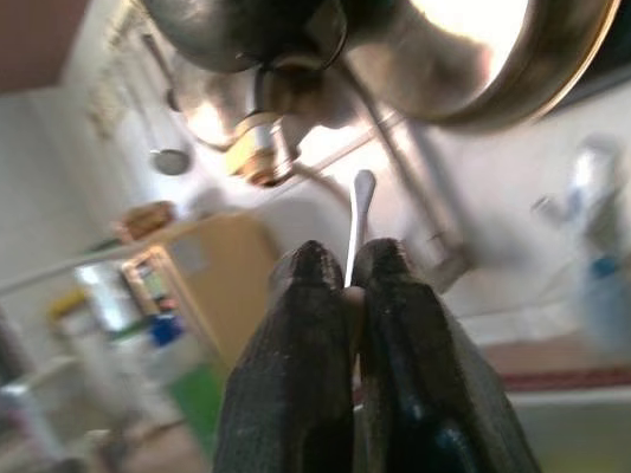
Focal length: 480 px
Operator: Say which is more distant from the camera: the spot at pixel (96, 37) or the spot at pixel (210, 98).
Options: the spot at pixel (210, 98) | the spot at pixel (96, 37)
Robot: the spot at pixel (96, 37)
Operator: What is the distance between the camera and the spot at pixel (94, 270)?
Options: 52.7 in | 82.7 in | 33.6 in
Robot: 33.6 in
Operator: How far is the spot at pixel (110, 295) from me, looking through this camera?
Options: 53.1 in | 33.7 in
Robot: 33.7 in
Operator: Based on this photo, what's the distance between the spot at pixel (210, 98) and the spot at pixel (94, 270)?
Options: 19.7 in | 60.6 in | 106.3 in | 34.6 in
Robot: 19.7 in
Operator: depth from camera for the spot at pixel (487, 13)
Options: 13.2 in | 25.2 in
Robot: 13.2 in
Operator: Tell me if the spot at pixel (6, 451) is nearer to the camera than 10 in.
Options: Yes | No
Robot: No
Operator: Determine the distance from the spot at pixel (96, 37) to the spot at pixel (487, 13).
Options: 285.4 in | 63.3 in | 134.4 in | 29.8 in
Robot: 29.8 in
